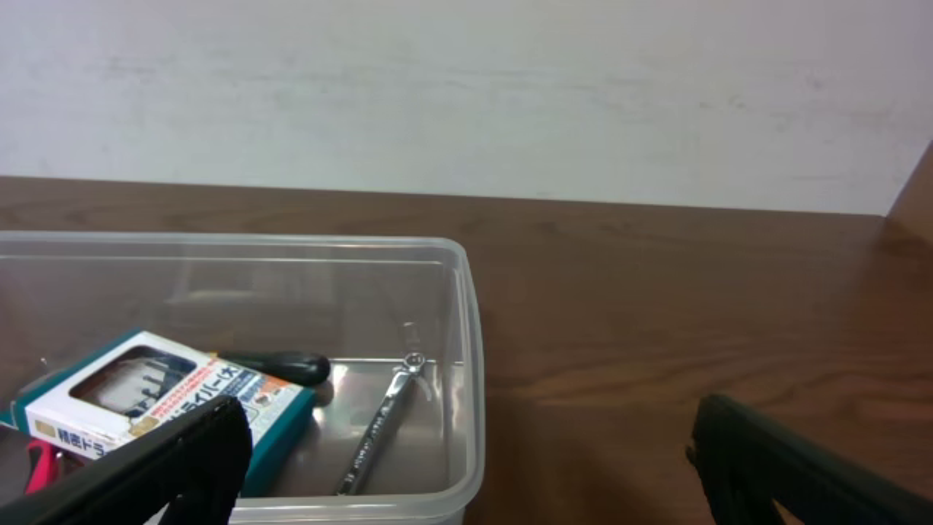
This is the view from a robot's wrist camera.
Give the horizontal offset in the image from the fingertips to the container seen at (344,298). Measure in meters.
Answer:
For the container seen at (344,298): 0.08 meters left.
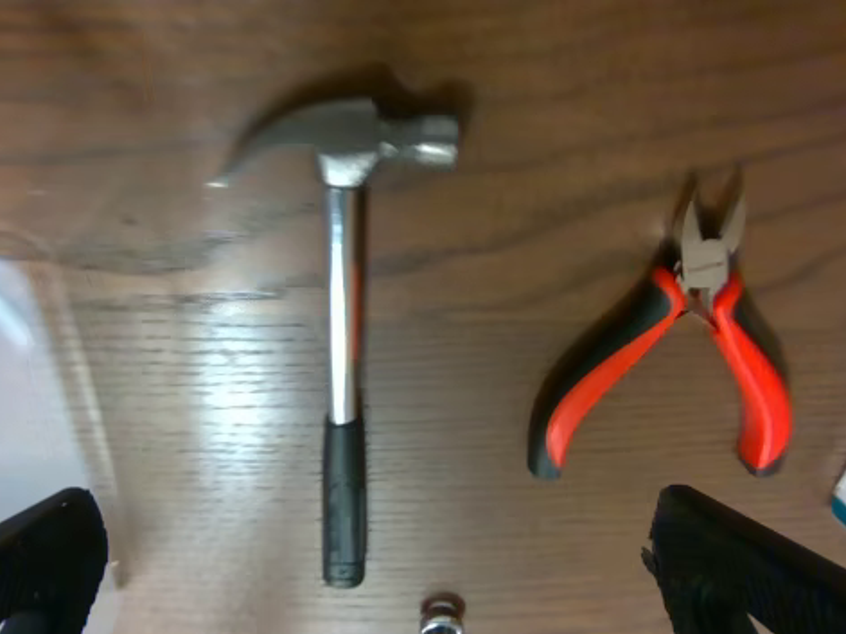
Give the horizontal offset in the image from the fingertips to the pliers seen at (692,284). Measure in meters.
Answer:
For the pliers seen at (692,284): 0.10 meters right.
